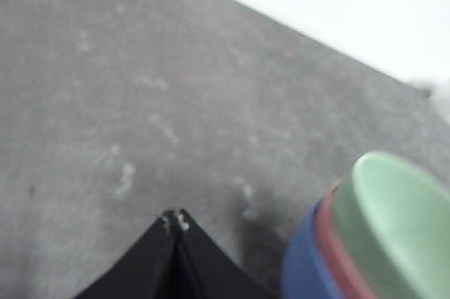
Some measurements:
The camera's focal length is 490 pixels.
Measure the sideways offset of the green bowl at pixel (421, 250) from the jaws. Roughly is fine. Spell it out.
Right by seven inches
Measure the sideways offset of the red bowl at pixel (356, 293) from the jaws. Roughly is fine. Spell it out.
Right by four inches
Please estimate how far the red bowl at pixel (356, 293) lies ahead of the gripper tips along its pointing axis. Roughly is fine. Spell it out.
Four inches
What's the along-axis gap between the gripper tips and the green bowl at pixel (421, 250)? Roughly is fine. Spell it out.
Eight inches
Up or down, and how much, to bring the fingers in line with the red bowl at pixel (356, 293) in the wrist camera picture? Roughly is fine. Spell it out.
Down by four inches
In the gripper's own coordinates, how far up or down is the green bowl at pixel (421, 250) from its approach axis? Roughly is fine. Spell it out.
Down by six inches
